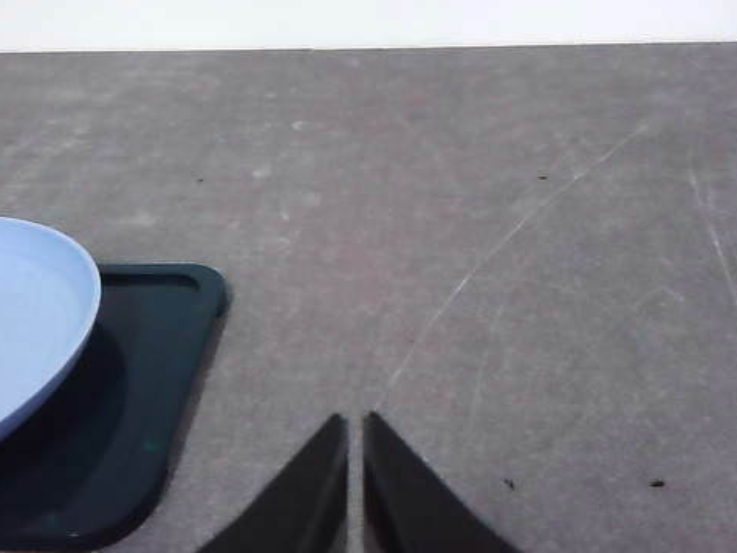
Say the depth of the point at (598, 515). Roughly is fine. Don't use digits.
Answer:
twenty-five centimetres
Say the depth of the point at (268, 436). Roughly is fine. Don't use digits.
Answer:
twenty-eight centimetres
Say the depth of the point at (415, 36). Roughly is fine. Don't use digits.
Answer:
seventy centimetres
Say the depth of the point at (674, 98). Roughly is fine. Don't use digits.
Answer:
fifty-eight centimetres
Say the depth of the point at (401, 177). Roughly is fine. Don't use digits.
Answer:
forty-seven centimetres
